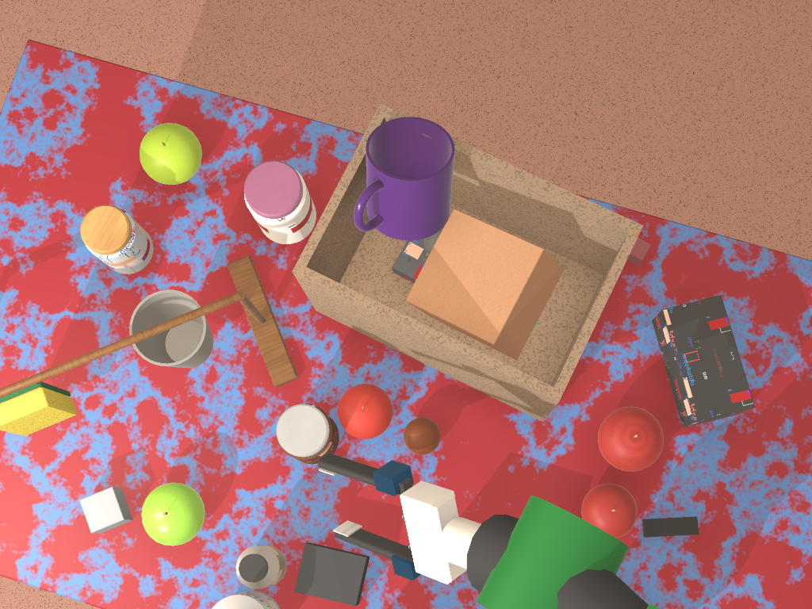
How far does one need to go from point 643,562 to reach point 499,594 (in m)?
0.398

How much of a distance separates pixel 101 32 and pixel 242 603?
4.338 feet

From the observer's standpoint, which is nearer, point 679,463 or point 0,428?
point 0,428

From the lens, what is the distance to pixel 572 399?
1433mm

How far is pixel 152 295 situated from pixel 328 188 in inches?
11.05

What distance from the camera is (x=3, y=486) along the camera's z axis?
1439mm

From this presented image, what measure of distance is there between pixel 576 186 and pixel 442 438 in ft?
2.845

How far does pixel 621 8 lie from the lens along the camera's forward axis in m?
2.232

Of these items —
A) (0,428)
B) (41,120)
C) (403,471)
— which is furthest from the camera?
(41,120)

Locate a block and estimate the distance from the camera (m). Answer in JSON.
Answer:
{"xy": [670, 526], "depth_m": 1.389}

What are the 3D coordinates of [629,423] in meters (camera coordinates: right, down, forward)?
(0.248, 0.133, 1.360)

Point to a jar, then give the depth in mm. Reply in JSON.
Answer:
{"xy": [116, 239], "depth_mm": 1376}

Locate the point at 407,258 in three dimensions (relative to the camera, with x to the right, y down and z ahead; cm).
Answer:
(0.2, -5.4, 143.8)

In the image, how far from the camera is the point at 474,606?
1.393 m

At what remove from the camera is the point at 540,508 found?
3.492 ft

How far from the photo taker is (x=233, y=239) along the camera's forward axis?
1485 millimetres

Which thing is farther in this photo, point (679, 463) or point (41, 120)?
point (41, 120)

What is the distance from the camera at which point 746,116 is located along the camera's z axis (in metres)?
2.184

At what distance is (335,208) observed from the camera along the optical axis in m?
1.259
